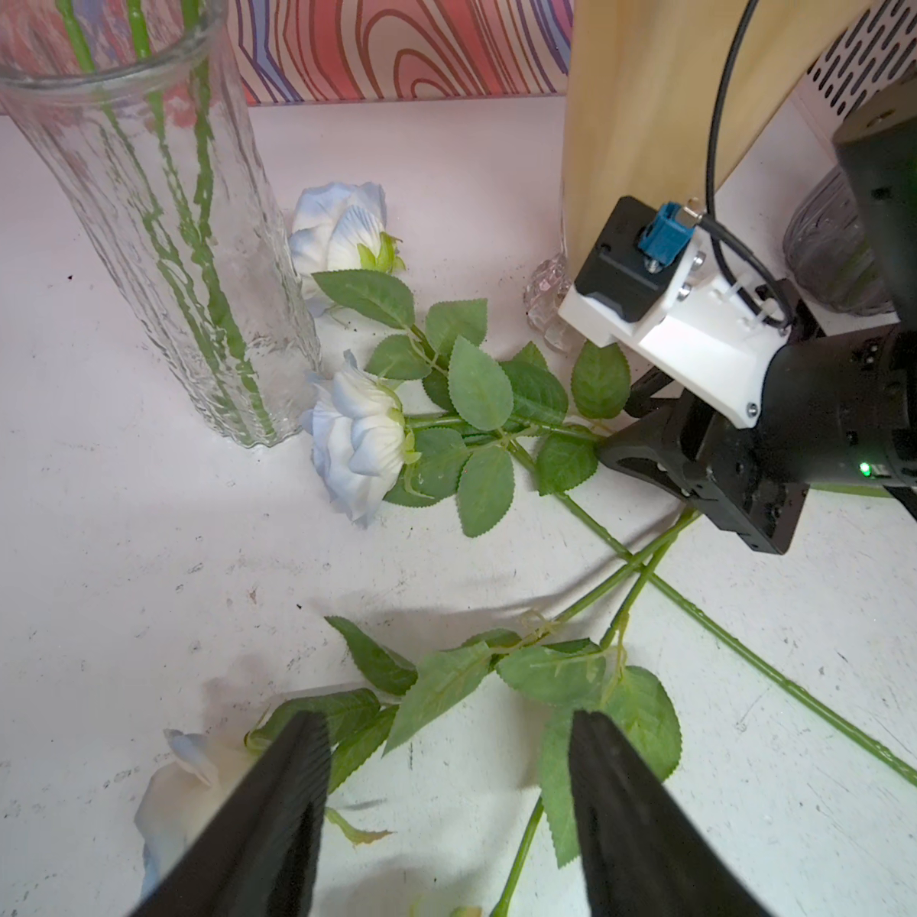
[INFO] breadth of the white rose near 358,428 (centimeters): 5
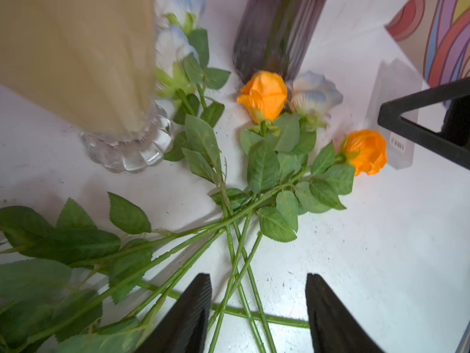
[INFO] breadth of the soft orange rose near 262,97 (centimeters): 5
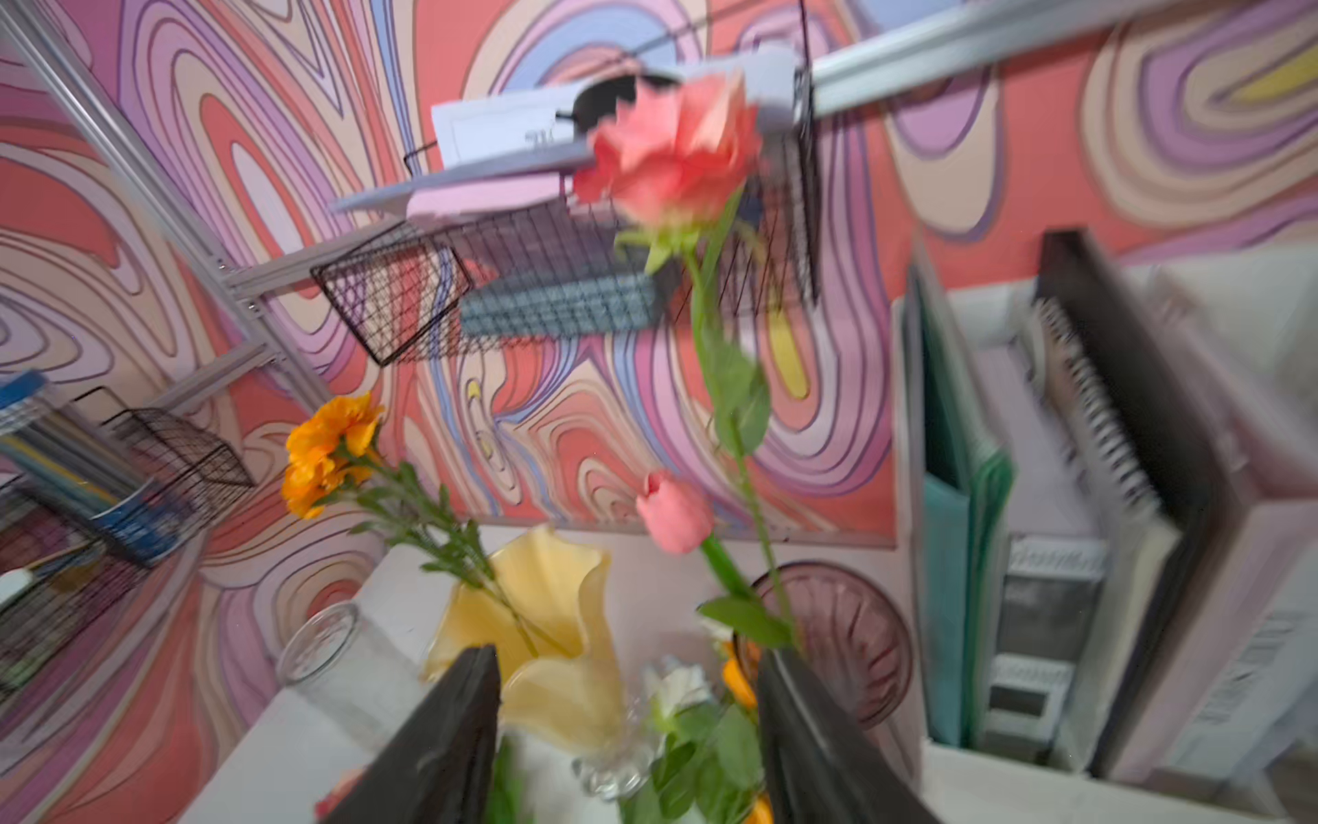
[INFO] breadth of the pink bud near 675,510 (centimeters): 4
